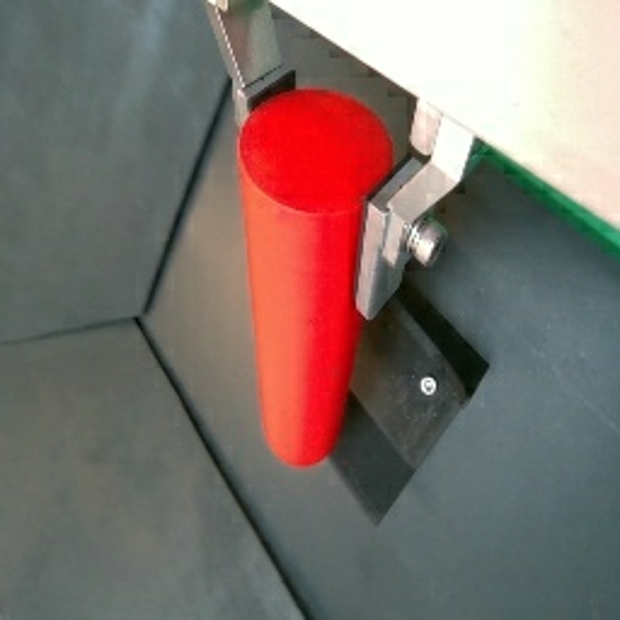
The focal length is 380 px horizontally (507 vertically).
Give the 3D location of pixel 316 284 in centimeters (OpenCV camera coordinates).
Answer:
(0.4, -0.7, 13.1)

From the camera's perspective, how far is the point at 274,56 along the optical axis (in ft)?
0.449

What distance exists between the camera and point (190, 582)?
337 mm

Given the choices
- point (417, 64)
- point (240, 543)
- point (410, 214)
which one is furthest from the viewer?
point (240, 543)

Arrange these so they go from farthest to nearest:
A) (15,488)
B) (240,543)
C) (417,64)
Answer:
(15,488), (240,543), (417,64)

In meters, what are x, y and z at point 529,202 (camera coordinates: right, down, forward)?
(0.139, -0.050, 0.231)

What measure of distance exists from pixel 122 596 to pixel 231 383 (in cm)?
16.9

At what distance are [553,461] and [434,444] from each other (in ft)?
0.234

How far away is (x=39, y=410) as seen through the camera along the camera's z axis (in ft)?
1.319

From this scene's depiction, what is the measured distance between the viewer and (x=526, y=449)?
238 millimetres

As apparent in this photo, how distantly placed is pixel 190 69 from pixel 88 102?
0.098 metres

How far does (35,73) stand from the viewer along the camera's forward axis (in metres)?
0.335

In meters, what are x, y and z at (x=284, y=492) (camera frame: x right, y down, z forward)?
(-0.017, 0.125, 0.343)

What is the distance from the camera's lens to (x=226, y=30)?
0.122m

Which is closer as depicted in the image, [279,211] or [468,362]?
[279,211]

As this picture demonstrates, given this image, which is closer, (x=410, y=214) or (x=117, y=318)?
(x=410, y=214)

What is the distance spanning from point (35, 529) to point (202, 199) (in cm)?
28.7

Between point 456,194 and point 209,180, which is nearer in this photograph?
point 456,194

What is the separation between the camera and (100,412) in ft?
1.311

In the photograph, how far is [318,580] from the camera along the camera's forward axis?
328 millimetres

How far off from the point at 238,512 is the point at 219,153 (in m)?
0.259

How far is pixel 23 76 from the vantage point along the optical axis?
13.21 inches

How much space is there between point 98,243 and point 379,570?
1.181ft
